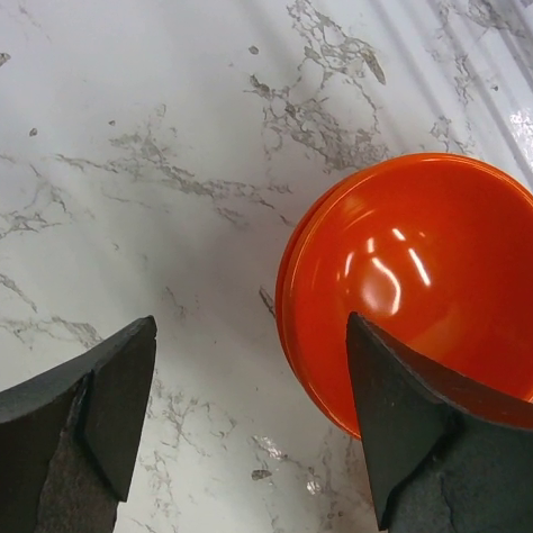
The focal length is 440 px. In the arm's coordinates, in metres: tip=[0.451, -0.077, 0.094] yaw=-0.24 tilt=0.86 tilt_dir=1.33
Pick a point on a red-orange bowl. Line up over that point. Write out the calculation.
Red-orange bowl: at (432, 244)
Where the gripper would land: (251, 303)
Gap right in the picture ≈ 0.080 m
Gap up in the picture ≈ 0.029 m
Picture right, in the arm's axes = (cos(yaw), sin(yaw)) = (cos(-0.24), sin(-0.24)) = (0.971, -0.238)
Picture up, in the arm's axes = (-sin(yaw), cos(yaw)) = (0.238, 0.971)
Move = gap right × picture right + gap up × picture up = 0.080 × (0.971, -0.238) + 0.029 × (0.238, 0.971) = (0.085, 0.009) m
New position = tip + move = (0.451, -0.077) + (0.085, 0.009) = (0.536, -0.068) m
Distance to move = √(0.085² + 0.009²) = 0.085 m
Lined up before the move (within 0.02 m)? 0.085 ≥ 0.02, so no
